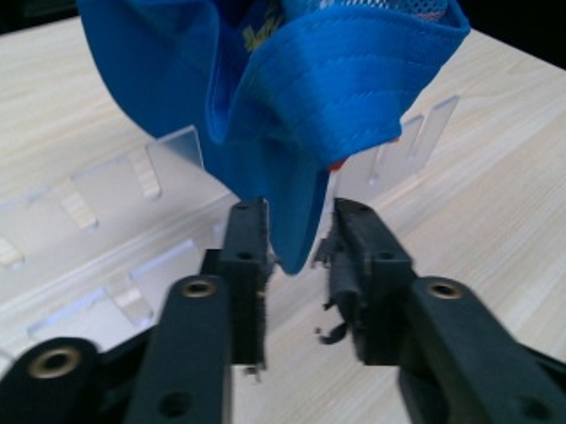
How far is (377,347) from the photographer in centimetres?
8.1

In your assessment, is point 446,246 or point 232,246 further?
point 446,246

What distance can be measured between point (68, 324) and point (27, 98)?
0.269 m

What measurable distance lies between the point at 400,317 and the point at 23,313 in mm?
207

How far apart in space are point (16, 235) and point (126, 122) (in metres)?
0.157

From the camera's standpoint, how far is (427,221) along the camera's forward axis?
267 millimetres

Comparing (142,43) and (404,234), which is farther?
(404,234)

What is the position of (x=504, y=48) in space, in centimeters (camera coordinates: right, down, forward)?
(25.0, -18.4, 44.0)

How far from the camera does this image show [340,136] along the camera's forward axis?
106 millimetres

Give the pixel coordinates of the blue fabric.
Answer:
[308,177]

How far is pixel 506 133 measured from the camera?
1.111 ft

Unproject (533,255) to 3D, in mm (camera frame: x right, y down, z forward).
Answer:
(163, 28, 255)

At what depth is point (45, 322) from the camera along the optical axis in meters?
0.132

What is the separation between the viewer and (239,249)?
0.084m

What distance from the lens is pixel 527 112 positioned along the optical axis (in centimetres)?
36.2

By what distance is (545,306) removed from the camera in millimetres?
232

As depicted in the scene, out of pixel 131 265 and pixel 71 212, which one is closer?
pixel 71 212

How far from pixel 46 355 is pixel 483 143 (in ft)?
1.136
